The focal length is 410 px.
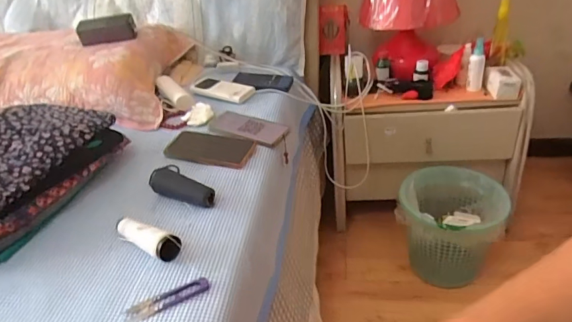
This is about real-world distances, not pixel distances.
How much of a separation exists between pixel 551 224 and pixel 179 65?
113.1 centimetres

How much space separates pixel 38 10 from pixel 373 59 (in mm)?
949

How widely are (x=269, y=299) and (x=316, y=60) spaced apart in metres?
0.850

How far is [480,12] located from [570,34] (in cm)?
32.0

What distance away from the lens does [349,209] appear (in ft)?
4.179

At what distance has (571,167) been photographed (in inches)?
57.72

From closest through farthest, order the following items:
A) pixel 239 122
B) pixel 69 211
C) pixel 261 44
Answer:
pixel 69 211 → pixel 239 122 → pixel 261 44

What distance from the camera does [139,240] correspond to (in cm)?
56.5

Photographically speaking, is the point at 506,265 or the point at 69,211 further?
the point at 506,265

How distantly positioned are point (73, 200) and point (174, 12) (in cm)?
64.5

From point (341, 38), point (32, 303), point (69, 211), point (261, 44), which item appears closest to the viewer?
point (32, 303)

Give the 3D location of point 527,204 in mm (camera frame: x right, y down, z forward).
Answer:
(851, 152, 1459)

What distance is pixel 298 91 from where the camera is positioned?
3.349 ft

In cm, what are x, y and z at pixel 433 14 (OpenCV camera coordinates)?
(39.2, -38.7, 109.9)

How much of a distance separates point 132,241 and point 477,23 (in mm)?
1171

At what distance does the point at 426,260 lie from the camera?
103.0 centimetres

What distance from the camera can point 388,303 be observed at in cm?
103.8

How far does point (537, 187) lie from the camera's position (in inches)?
57.78

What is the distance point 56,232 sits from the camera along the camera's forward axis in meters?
0.619

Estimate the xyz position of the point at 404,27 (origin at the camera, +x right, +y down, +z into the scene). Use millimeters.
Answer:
(314, -355, 1103)

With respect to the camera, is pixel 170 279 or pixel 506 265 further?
pixel 506 265

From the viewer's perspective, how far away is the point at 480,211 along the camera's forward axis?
106.2 cm

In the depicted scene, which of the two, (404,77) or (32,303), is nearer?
(32,303)
